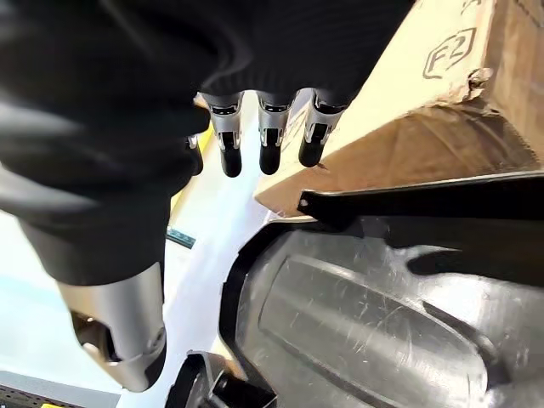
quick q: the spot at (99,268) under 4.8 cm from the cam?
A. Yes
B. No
B

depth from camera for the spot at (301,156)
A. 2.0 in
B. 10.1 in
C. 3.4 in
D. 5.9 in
D

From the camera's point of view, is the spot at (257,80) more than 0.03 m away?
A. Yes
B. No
A

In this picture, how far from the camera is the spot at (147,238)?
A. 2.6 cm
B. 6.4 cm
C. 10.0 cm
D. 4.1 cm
B

